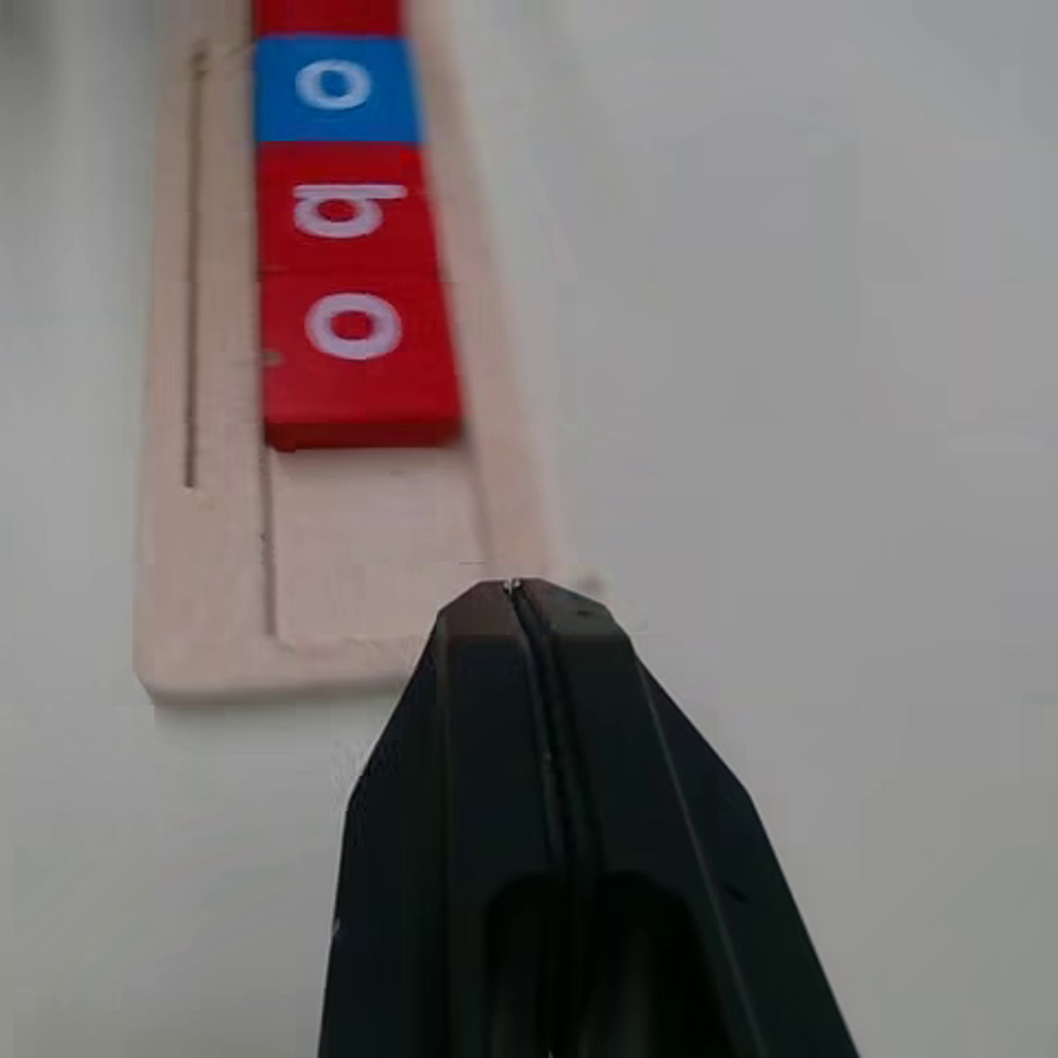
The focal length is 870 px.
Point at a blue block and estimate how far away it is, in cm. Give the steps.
Position in the image: (327, 89)
Edges: (256, 89), (415, 89)
Span in pixels = 415 - 256 = 159 px
Actual span ~ 3.1 cm
Distance = focal length * actual span / span in pixels = 870 * 3.1 / 159 = 17.0 cm
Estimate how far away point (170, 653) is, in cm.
12.8
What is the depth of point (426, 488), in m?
0.144
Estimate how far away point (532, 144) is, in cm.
18.5
